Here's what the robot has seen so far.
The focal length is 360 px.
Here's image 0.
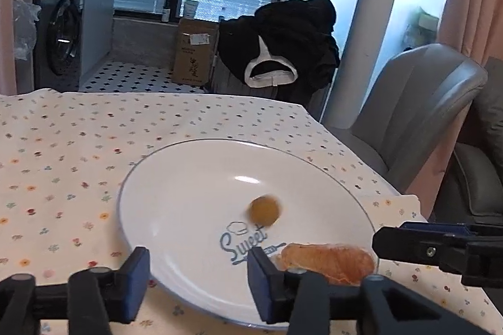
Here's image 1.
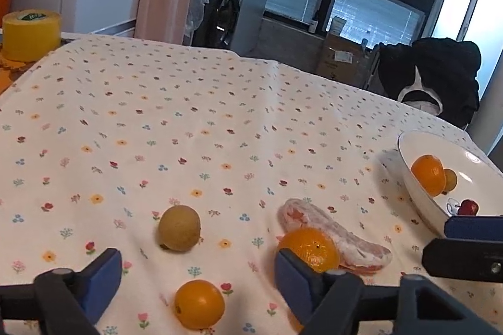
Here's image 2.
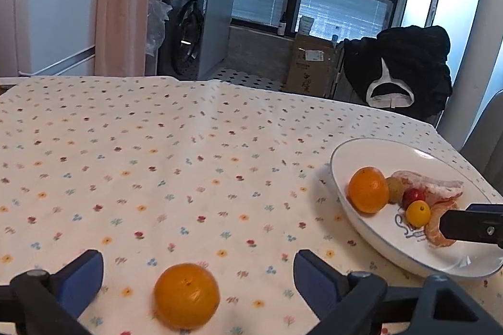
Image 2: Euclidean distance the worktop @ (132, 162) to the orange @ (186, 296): 18.2 centimetres.
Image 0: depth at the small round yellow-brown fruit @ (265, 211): 29.7 centimetres.
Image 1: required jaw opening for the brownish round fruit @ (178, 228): 2.5 centimetres.
